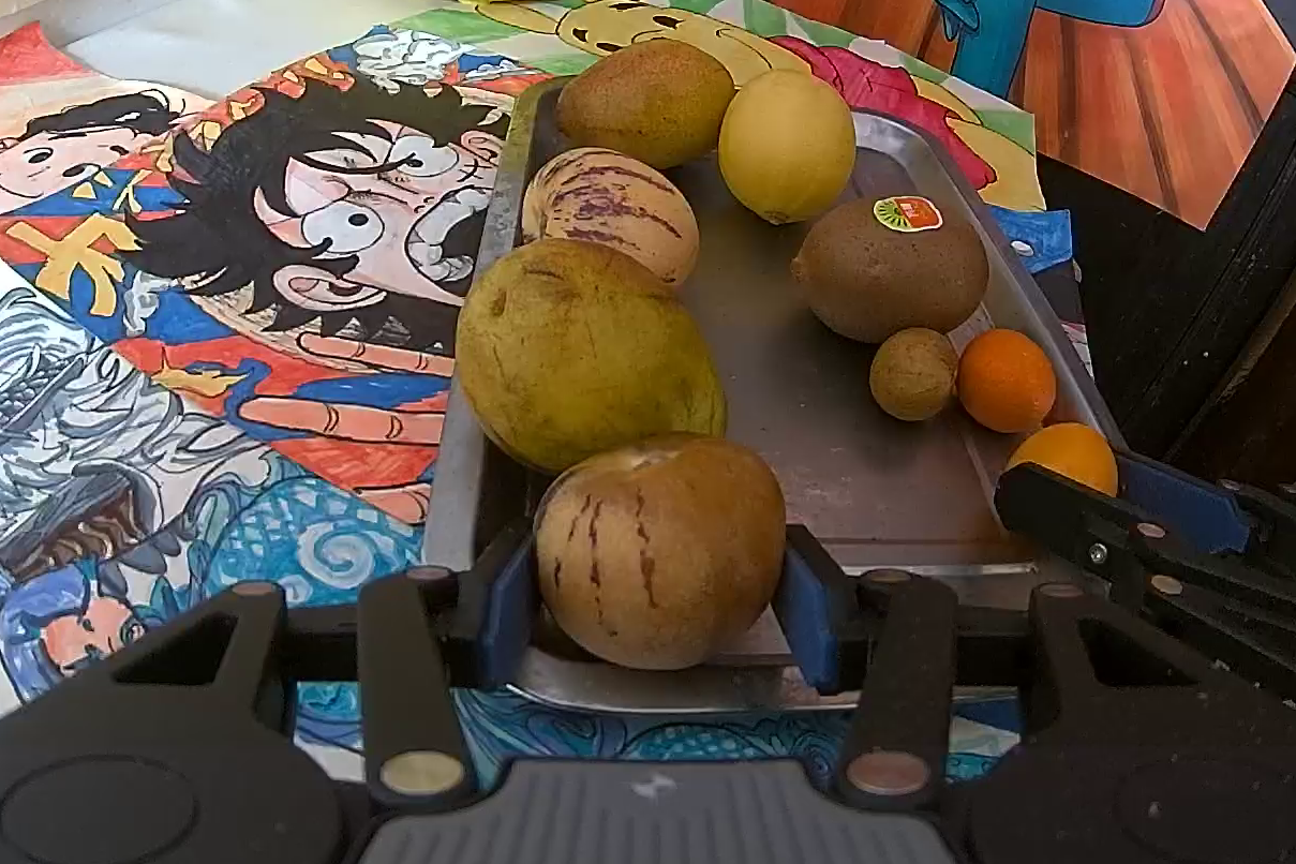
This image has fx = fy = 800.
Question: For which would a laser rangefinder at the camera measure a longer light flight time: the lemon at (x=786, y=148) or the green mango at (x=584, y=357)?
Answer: the lemon

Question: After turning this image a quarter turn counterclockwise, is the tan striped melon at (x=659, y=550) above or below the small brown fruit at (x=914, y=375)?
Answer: below

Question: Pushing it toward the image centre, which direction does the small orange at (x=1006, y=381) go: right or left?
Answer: left

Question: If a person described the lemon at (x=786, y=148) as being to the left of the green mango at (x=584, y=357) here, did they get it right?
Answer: no

